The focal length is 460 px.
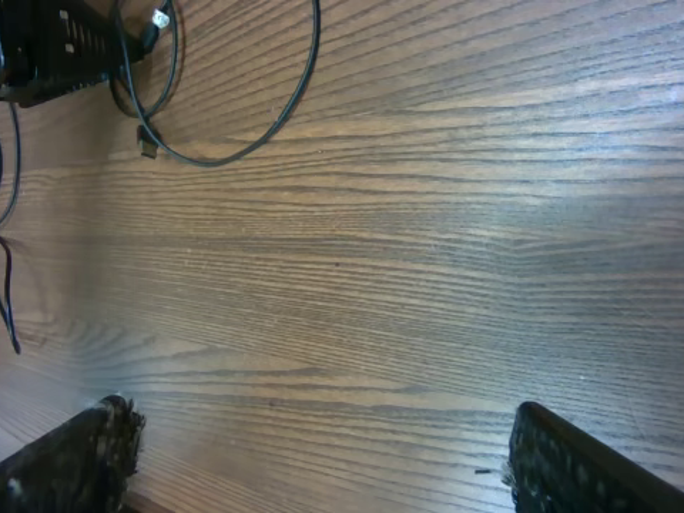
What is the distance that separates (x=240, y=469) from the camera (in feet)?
1.257

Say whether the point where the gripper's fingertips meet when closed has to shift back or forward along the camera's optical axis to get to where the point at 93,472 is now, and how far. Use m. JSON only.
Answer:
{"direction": "back", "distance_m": 0.020}

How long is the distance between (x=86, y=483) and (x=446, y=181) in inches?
8.53

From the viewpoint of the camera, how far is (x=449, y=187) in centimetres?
25.0

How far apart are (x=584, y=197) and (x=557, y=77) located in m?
0.057

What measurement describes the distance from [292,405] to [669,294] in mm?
243

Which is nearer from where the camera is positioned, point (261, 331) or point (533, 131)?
point (533, 131)

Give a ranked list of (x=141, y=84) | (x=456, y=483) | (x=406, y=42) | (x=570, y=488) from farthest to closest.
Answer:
(x=141, y=84), (x=456, y=483), (x=406, y=42), (x=570, y=488)

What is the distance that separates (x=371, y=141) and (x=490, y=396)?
159 mm

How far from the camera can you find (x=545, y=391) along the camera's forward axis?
0.242 meters

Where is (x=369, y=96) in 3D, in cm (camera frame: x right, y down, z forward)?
(1.6, -9.2, 26.6)

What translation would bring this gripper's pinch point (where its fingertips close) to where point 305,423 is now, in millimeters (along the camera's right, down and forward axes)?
(-24, 87, 240)

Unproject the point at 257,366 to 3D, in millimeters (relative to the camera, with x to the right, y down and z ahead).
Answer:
(-65, 84, 351)

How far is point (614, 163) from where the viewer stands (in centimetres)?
20.9

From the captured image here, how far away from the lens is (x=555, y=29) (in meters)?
0.212

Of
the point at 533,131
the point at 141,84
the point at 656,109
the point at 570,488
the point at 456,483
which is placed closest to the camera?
the point at 570,488

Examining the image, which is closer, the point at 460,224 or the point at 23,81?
the point at 460,224

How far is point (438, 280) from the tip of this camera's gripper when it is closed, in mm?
178

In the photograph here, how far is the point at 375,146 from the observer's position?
0.884 ft

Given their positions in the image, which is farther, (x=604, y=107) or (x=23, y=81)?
(x=23, y=81)

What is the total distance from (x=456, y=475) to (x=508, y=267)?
13.1cm

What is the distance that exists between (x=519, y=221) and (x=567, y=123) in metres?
0.051

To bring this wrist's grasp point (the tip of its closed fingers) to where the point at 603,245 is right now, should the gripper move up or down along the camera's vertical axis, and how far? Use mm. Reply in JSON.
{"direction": "up", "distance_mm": 39}

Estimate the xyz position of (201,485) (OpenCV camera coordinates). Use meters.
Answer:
(-0.127, 0.208, 0.415)

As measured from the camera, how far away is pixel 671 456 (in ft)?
0.709

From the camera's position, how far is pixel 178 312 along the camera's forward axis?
0.391 m

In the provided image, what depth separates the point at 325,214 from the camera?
0.296 metres
